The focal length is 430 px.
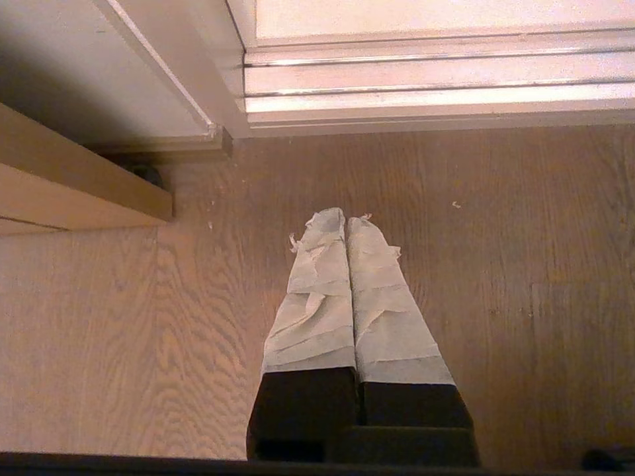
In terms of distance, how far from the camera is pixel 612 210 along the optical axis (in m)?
0.624

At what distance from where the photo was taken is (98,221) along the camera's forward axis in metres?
0.550

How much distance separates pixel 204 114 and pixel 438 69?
0.314 meters

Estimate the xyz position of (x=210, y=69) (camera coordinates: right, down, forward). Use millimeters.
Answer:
(-109, -172, 433)

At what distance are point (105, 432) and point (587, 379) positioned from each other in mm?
691

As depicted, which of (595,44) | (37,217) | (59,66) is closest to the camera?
(59,66)

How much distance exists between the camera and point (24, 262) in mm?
642

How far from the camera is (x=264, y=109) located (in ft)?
1.912

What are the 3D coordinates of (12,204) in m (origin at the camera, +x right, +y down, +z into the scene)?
(-0.303, -0.033, 0.412)

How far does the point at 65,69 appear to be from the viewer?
1.257 feet

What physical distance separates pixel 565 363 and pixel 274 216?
0.457m

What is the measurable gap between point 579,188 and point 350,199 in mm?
329

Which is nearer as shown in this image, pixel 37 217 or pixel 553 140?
pixel 37 217

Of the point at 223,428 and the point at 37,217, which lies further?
the point at 223,428

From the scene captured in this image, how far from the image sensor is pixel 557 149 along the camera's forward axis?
2.082ft

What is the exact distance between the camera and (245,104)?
1.898ft

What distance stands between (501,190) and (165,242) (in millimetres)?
499

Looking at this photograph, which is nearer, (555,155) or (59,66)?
(59,66)

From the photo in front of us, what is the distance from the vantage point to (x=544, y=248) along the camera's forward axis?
24.41 inches

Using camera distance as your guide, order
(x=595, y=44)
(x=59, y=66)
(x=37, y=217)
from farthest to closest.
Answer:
(x=595, y=44), (x=37, y=217), (x=59, y=66)

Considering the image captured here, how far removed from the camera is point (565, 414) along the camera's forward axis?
0.596 metres

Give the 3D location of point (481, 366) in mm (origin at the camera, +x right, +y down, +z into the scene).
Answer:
(229, 179, 604)

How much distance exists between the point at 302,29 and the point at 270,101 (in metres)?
0.105
